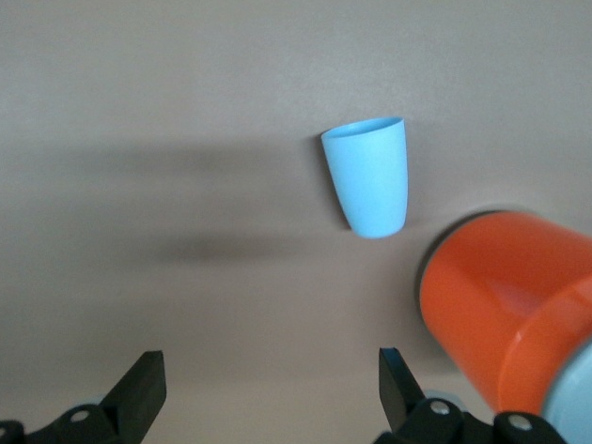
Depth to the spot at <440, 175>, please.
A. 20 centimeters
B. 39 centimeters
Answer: B
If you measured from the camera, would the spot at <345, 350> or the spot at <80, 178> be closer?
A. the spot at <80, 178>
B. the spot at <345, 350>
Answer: A
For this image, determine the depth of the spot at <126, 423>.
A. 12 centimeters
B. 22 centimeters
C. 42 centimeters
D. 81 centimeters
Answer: A
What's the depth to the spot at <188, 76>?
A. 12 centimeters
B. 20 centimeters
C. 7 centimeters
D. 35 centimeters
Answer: D
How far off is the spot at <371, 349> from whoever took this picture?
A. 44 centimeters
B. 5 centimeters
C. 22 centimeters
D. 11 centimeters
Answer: A
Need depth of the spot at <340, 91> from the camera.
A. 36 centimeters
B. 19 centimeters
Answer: A
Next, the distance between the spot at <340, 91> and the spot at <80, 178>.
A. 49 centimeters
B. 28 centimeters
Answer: B
